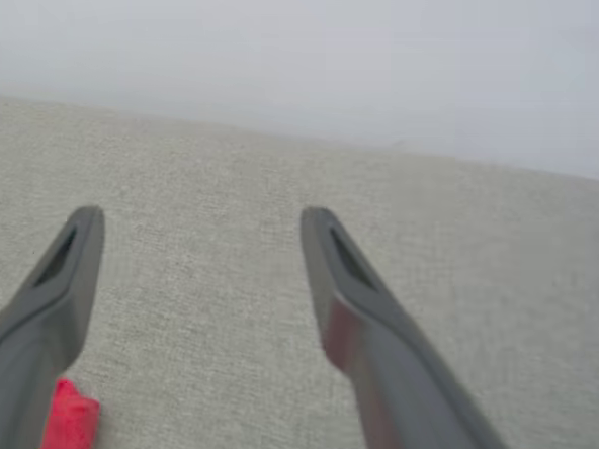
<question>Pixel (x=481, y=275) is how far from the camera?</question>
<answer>Approx. 338 mm</answer>
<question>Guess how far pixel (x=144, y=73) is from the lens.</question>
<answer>Approx. 581 mm</answer>
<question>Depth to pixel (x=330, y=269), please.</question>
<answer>Approx. 90 mm</answer>
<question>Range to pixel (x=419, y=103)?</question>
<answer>Approx. 585 mm</answer>
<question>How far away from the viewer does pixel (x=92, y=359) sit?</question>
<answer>Approx. 243 mm</answer>
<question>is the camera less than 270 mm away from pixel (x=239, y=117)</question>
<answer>No</answer>
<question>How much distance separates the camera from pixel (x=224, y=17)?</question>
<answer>Approx. 533 mm</answer>
